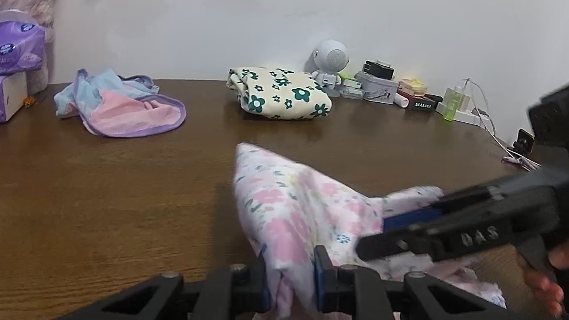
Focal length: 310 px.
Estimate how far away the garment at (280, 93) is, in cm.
51.3
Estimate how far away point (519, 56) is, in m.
1.01
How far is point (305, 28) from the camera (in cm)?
67.2
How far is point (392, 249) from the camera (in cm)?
18.8
